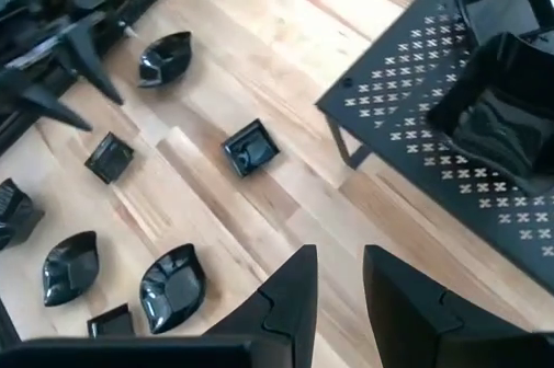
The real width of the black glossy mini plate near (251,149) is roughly 0.06 meters.
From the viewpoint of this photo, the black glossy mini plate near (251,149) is 0.47 meters away.
